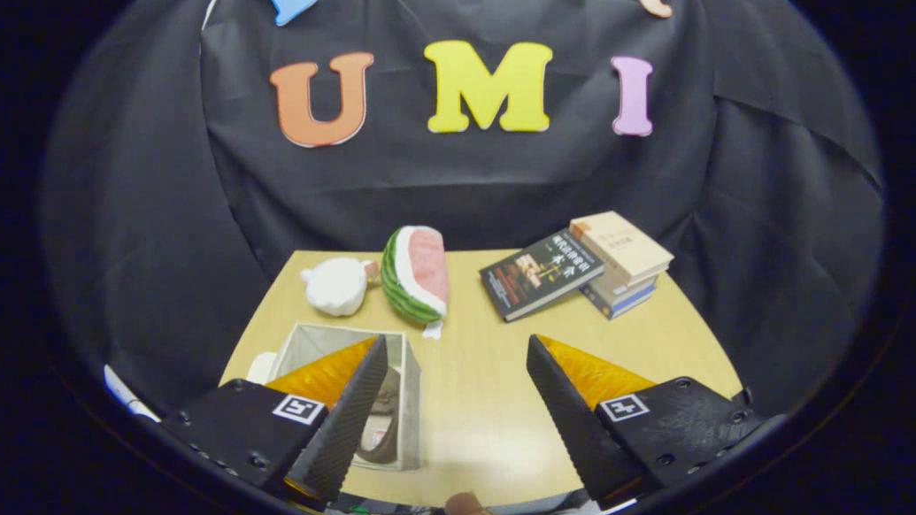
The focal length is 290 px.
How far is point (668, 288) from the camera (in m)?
0.627
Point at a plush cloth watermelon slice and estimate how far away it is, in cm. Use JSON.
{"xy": [416, 280], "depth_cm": 56.4}
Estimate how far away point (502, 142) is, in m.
0.801
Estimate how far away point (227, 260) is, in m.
0.773
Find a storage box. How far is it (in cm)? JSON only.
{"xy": [313, 342], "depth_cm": 39.8}
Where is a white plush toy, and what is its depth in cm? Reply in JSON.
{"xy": [337, 280], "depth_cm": 57.5}
